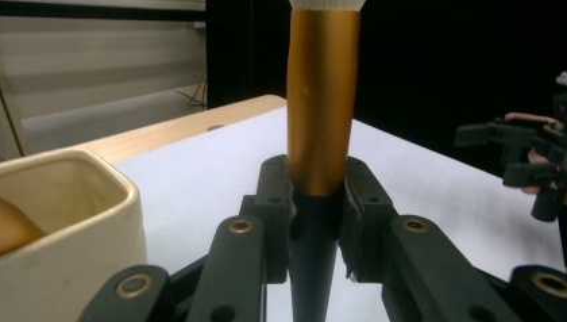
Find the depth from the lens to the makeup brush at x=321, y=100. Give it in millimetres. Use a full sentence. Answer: From where the picture was taken, the makeup brush at x=321, y=100 is about 72 mm away.
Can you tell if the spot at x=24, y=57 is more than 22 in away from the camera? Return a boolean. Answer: true
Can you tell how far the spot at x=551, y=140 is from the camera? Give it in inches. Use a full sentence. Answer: The depth of the spot at x=551, y=140 is 12 in.
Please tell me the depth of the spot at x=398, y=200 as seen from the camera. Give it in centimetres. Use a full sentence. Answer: The distance between the lens and the spot at x=398, y=200 is 41 cm.
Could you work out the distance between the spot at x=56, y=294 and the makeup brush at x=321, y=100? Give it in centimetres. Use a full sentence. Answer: The spot at x=56, y=294 and the makeup brush at x=321, y=100 are 17 cm apart.
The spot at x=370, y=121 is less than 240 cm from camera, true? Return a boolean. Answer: true
